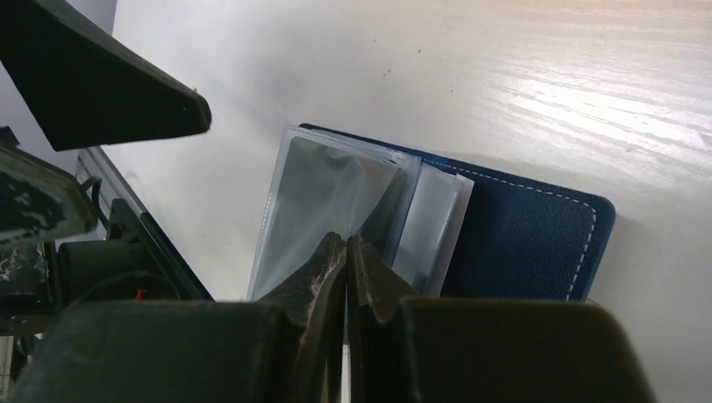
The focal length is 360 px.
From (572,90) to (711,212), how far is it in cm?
5.4

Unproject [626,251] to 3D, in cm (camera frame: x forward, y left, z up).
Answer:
(11.3, -8.6, -1.6)

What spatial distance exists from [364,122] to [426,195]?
59mm

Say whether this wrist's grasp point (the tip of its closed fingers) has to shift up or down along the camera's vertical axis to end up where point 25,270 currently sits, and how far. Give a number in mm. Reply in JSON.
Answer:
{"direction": "down", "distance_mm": 35}

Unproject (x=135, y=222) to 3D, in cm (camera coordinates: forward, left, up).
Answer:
(37.4, 22.6, -2.3)

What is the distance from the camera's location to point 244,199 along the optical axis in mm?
254

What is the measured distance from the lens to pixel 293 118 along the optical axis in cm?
22.2

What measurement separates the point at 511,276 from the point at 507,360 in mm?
101

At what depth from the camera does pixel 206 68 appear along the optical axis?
297 millimetres

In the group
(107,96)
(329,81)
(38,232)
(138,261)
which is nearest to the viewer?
(38,232)

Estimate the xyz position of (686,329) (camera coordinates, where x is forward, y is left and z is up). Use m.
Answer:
(0.103, -0.096, -0.037)

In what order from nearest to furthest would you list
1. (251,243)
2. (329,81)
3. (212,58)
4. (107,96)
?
(107,96) → (329,81) → (251,243) → (212,58)

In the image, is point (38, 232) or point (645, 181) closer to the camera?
point (38, 232)

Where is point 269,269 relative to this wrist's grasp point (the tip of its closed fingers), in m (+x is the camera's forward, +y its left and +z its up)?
(0.022, 0.037, -0.014)

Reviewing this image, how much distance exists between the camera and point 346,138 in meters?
0.187

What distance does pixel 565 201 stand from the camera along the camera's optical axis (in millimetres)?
112

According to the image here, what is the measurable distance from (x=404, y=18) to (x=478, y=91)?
0.182 feet

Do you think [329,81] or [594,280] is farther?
[329,81]

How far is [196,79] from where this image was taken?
0.308 meters

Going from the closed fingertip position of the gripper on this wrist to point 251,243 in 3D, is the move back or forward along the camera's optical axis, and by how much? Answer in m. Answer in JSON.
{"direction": "forward", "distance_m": 0.098}

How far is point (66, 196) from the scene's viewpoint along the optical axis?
86mm

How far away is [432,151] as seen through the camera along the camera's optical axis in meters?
0.159

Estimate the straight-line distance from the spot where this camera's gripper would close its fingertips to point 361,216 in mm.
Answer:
13

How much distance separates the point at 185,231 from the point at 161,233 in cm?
5.4

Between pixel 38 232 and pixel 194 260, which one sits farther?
pixel 194 260

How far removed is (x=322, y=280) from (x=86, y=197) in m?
0.063

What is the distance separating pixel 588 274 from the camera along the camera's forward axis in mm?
107
